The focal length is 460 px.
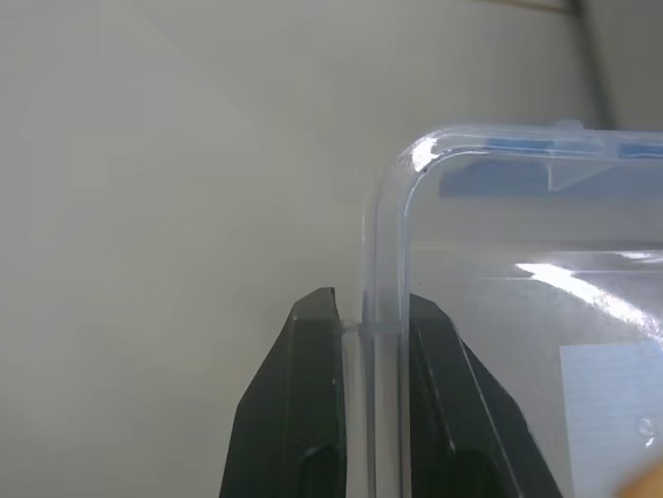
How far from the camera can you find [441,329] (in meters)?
0.074

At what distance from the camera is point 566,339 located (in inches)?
4.73

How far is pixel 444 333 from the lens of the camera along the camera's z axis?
0.073 metres

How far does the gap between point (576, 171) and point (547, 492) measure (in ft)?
0.230

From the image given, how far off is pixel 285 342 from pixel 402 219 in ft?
0.102

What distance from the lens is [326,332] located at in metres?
0.073

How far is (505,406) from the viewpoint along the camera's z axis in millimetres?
63

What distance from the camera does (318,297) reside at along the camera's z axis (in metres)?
0.081

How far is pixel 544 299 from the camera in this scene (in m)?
0.124

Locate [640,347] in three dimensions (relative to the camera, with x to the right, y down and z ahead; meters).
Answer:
(0.082, 0.026, 0.121)

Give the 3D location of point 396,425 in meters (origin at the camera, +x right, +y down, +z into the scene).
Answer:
(0.011, 0.029, 0.074)

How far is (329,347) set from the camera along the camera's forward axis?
0.070 m

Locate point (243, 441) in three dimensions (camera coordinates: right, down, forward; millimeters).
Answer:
(-12, 26, 61)

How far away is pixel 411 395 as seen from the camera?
0.070 m

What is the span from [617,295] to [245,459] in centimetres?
11.2

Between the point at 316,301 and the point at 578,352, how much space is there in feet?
0.262
